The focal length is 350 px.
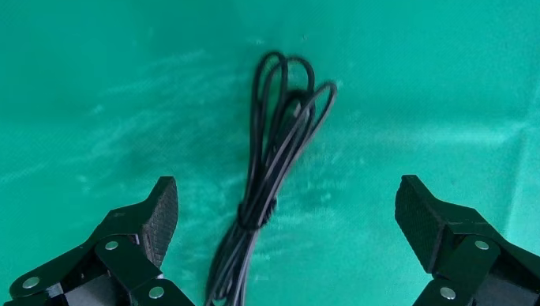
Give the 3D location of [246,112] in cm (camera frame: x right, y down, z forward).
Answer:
(-1.3, -2.3, 19.9)

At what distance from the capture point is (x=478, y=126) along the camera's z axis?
0.219 m

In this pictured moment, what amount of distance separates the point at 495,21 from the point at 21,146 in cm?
27.7

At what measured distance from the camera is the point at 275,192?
20.5cm

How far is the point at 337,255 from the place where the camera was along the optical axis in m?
0.228

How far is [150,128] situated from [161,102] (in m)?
0.016

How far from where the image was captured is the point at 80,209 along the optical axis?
19.8cm

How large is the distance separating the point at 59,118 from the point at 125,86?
4.0cm

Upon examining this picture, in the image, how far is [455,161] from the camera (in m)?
0.223

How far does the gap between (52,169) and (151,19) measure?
0.327 ft

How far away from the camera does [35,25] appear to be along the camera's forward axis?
17.3 centimetres

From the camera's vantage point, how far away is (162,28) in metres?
0.182

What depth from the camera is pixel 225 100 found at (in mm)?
196

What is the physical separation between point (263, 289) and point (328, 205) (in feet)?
0.235

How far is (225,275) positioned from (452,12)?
0.206 m

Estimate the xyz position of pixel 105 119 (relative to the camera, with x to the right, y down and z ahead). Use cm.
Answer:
(-9.1, -1.8, 18.9)

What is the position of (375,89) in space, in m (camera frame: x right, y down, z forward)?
(0.061, -0.037, 0.203)

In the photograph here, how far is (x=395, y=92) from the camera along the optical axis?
0.206 metres
